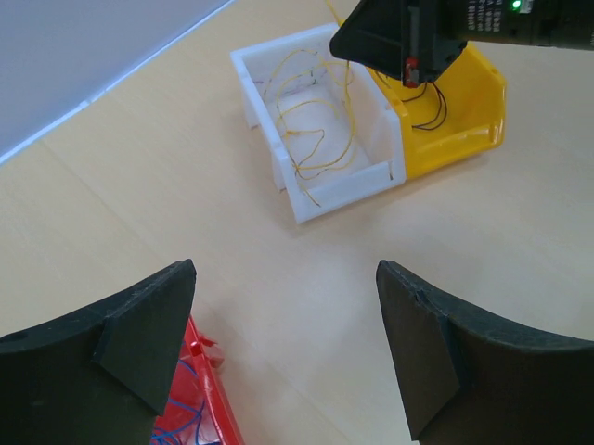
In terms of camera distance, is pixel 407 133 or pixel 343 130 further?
pixel 343 130

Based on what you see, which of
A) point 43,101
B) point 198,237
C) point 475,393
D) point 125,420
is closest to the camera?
point 475,393

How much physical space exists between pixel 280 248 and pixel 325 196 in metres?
0.070

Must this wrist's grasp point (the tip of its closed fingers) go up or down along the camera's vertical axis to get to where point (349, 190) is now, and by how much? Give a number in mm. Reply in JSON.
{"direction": "up", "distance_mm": 52}

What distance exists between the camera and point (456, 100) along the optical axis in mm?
416

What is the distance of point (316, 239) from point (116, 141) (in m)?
0.257

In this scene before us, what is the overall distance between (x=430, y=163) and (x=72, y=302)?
0.376 meters

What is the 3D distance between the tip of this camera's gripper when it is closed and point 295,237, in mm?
222

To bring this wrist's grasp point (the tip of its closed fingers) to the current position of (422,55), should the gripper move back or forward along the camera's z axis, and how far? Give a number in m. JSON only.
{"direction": "forward", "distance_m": 0.063}

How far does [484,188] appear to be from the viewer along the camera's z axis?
39.5cm

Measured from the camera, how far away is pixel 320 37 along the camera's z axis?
38.1cm

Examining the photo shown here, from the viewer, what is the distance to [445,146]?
0.366 metres

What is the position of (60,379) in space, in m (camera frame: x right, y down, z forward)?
(-0.046, 0.029, 0.069)

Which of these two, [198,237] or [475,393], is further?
[198,237]

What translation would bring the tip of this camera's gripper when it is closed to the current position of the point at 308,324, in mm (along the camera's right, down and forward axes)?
(14, 73, 189)

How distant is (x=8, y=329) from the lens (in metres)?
0.334

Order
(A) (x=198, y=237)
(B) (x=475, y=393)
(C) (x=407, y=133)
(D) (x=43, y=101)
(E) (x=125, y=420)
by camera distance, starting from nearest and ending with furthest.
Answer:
(B) (x=475, y=393) → (E) (x=125, y=420) → (C) (x=407, y=133) → (A) (x=198, y=237) → (D) (x=43, y=101)

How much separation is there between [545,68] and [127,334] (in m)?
0.569

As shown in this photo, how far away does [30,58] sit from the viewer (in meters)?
0.370

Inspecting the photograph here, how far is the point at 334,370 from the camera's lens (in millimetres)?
323

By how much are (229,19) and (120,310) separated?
1.665 ft

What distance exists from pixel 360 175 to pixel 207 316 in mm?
198

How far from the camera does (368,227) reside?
1.234 ft

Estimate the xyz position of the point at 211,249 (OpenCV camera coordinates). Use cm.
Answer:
(-8.9, 2.2, 36.5)

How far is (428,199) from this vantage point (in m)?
0.389

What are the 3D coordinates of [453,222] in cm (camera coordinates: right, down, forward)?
(16.1, -0.5, 37.9)

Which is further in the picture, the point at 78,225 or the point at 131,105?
the point at 131,105
